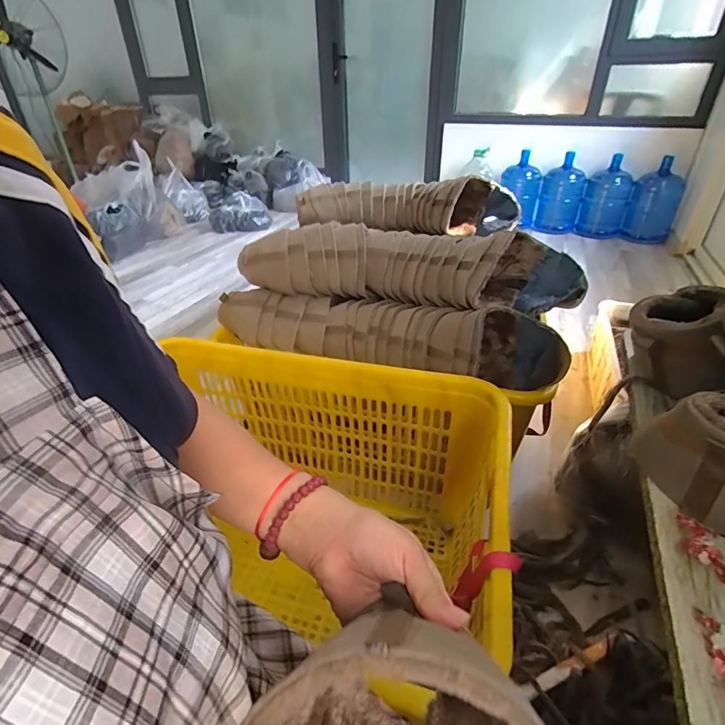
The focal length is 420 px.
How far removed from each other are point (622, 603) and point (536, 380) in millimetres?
511

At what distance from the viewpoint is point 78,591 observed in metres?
0.136

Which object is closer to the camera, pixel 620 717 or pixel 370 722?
pixel 370 722

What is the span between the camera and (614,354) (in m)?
1.344

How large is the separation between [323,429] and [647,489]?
62.9 cm

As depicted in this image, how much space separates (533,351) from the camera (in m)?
0.788

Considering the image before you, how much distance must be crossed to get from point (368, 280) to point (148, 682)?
91.9 cm

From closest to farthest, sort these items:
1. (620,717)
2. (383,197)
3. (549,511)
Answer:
1. (620,717)
2. (549,511)
3. (383,197)

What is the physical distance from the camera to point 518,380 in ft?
2.598

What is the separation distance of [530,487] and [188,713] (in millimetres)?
1097

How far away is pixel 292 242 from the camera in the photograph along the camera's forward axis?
94.5cm

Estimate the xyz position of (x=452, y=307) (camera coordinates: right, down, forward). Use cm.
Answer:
(18.8, -11.6, 88.2)

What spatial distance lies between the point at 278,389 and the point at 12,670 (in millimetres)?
799

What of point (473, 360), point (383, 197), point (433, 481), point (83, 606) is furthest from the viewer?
point (383, 197)

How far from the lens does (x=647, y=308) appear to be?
522mm

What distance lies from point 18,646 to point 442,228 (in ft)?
4.484

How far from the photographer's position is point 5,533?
0.402 feet

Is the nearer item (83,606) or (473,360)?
(83,606)

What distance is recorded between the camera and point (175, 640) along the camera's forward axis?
16.3cm

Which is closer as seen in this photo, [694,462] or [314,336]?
[694,462]

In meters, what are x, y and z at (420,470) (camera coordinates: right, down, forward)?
(0.127, 0.236, 0.922)

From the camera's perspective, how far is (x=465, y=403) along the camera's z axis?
0.770 metres

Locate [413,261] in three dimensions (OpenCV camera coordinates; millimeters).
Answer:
(114, -226, 946)
